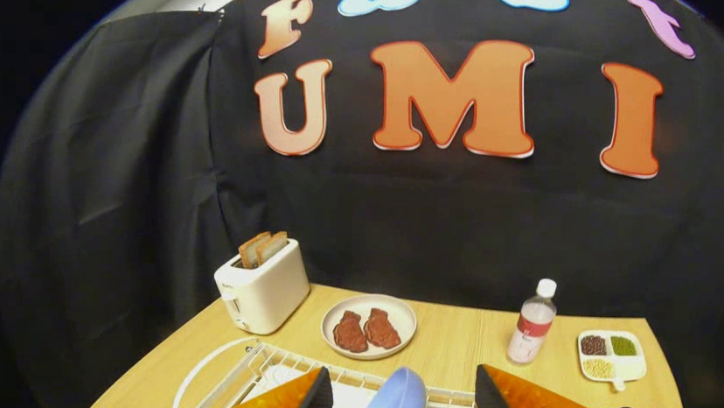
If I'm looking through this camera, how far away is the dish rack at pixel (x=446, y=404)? 29.3 cm
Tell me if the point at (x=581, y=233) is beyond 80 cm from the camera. no
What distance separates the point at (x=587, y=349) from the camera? 33.2 cm
